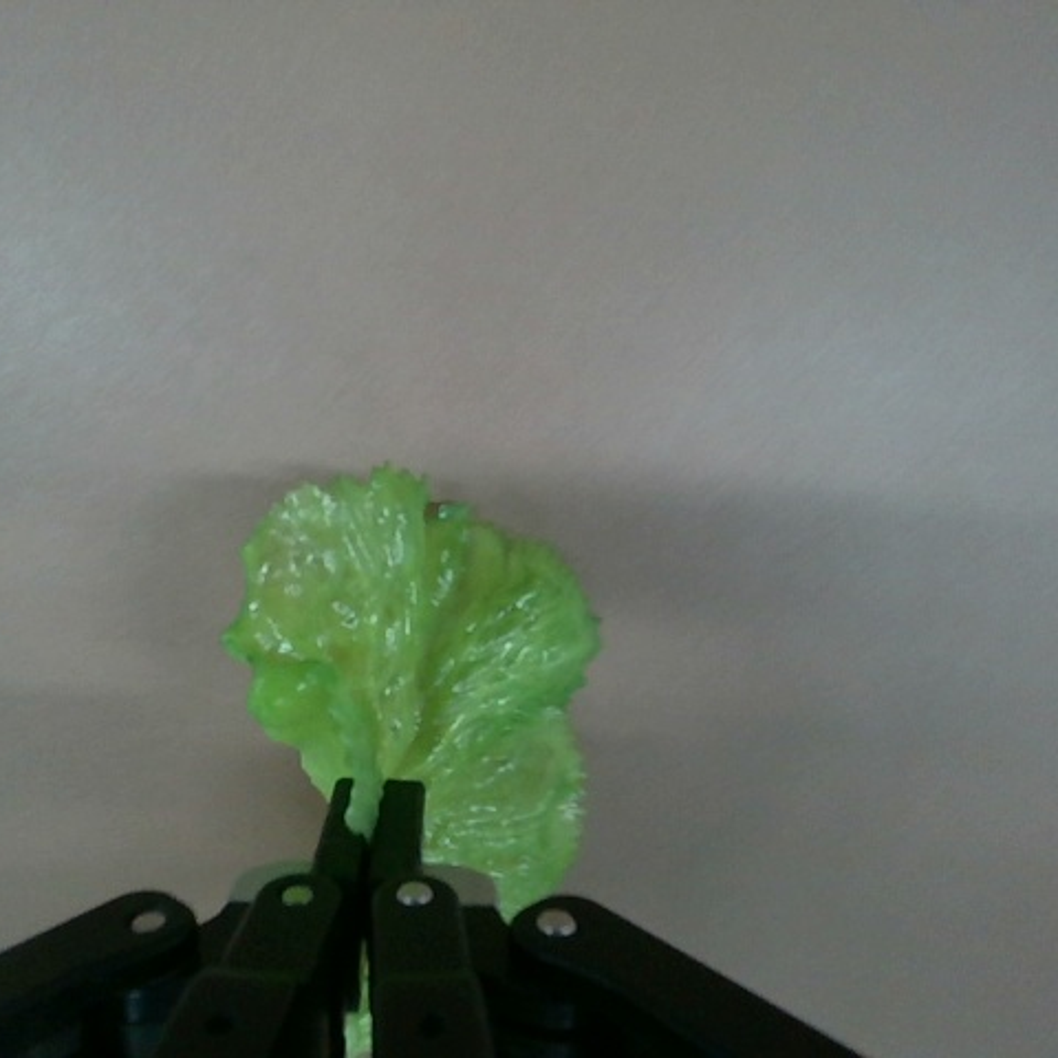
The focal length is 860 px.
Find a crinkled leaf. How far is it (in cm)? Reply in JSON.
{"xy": [413, 662], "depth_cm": 15.7}
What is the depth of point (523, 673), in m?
0.16
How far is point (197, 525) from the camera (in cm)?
20.8
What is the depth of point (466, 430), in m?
0.21
